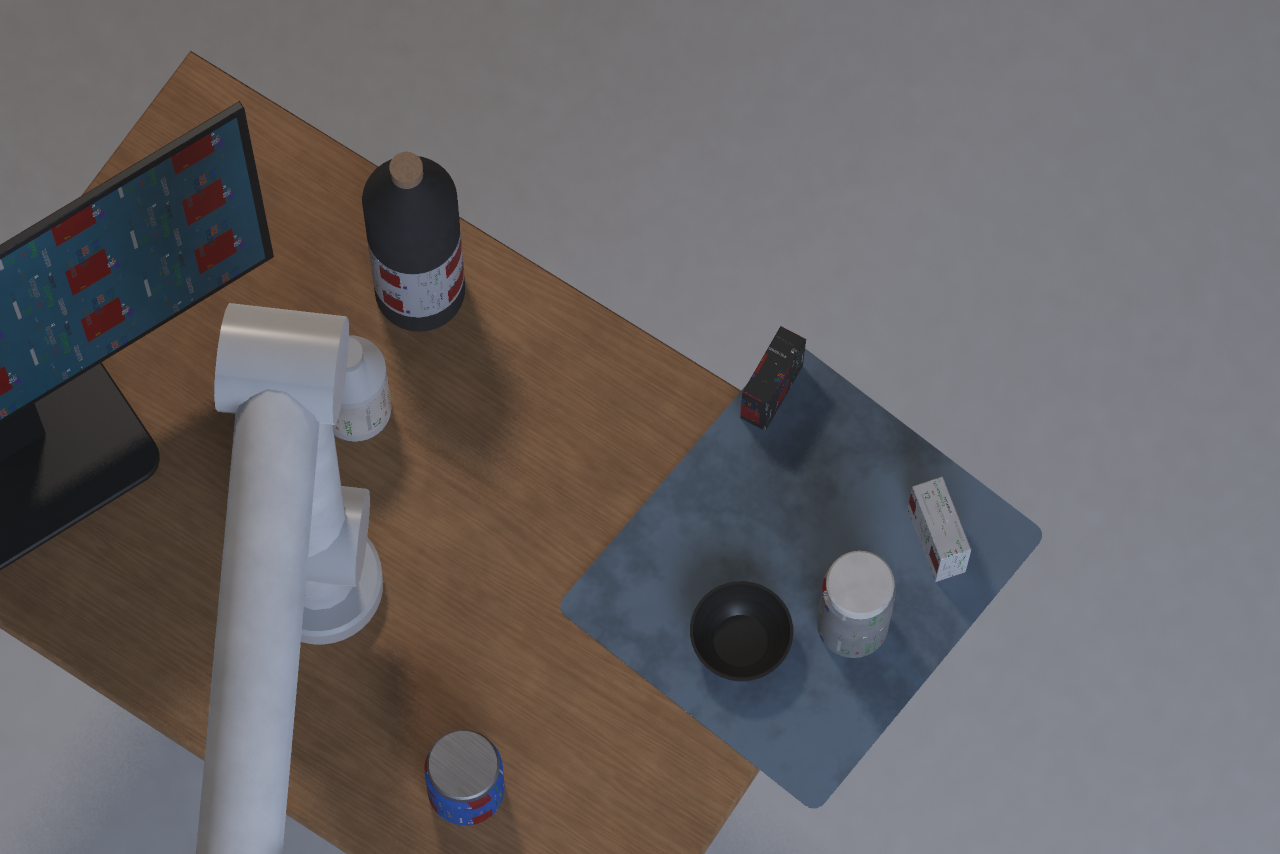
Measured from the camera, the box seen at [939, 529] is 4.09 metres away.
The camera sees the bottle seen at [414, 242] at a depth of 4.00 metres.
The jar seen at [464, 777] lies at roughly 3.98 metres from the camera.
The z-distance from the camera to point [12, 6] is 5.24 metres.
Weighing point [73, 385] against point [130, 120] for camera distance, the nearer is point [73, 385].
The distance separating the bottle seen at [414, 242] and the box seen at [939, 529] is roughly 0.56 metres.
